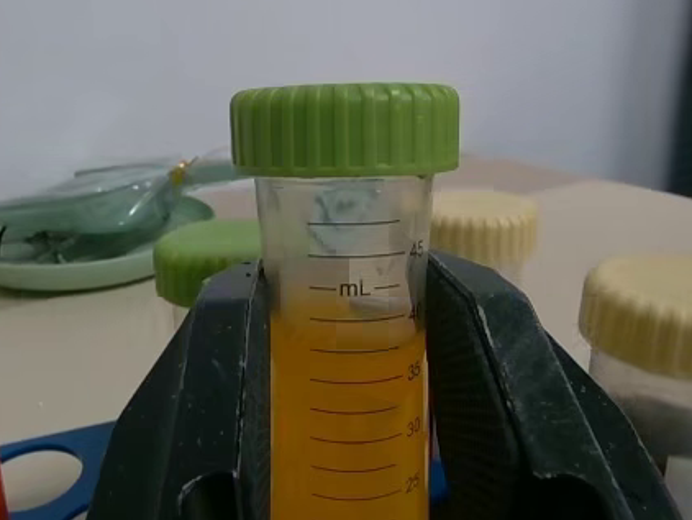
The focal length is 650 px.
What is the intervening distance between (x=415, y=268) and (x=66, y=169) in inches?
20.93

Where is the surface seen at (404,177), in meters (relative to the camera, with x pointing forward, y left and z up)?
(0.086, -0.008, 0.011)

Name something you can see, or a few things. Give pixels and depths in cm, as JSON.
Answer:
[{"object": "ribbed-capped yellow-orange tube", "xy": [348, 368], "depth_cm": 9.3}]

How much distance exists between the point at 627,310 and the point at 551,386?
0.215 ft

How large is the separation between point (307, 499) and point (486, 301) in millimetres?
43

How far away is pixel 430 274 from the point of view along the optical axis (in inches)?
3.71

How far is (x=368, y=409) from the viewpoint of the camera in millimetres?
95

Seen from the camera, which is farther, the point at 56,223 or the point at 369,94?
the point at 56,223

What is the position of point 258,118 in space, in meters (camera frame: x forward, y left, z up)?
(0.082, 0.011, 0.018)

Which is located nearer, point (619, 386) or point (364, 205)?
point (364, 205)

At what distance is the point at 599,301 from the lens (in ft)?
0.425

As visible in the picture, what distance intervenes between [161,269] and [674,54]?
1.122 metres

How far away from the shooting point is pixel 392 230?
0.291ft

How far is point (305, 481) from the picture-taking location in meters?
0.098

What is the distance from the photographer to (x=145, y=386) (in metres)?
0.069

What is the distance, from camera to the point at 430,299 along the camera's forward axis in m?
0.094

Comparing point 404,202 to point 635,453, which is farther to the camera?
point 404,202

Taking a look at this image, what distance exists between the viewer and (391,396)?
0.096m
